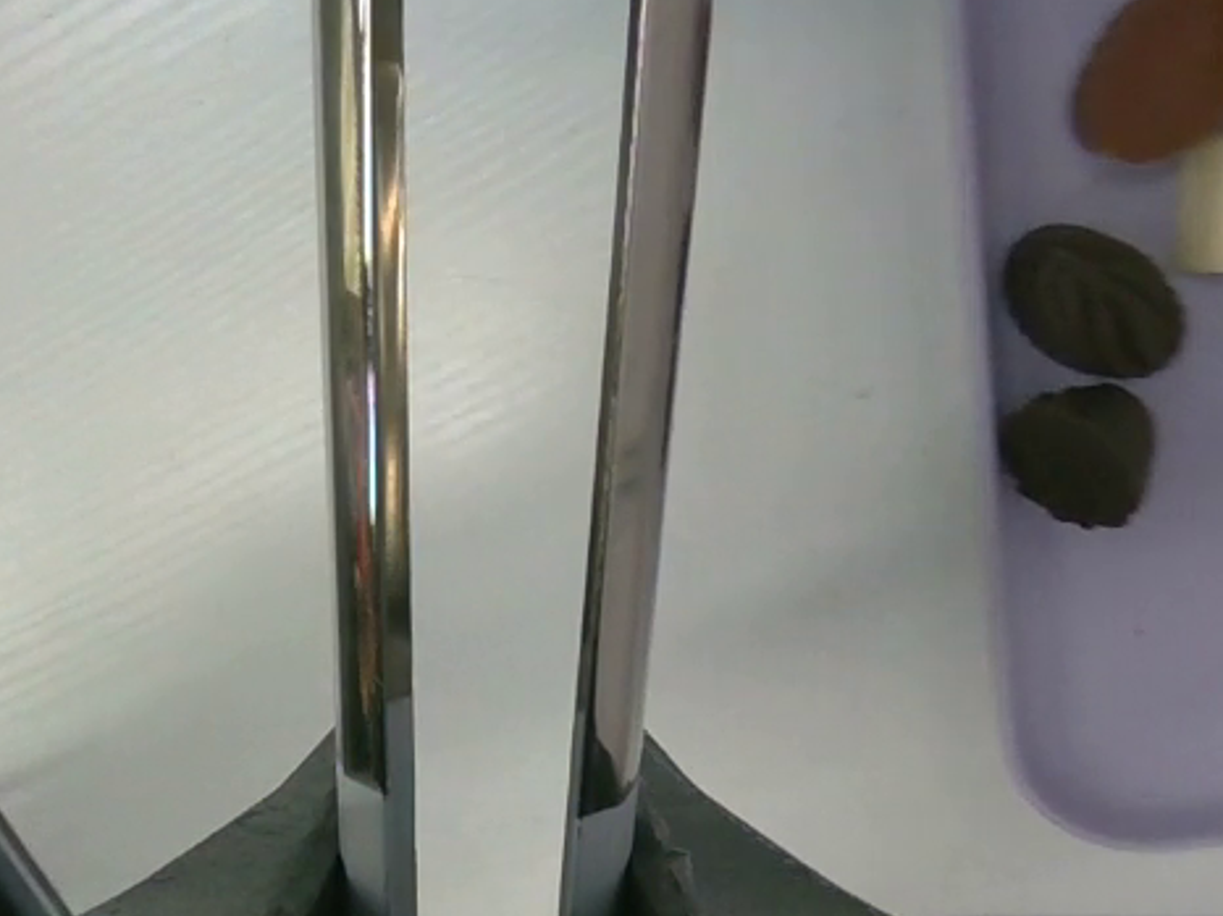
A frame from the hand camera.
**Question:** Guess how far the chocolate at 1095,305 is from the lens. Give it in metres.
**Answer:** Close to 0.212 metres.

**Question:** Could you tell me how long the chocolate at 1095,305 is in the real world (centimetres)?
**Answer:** Maybe 3.6 centimetres.

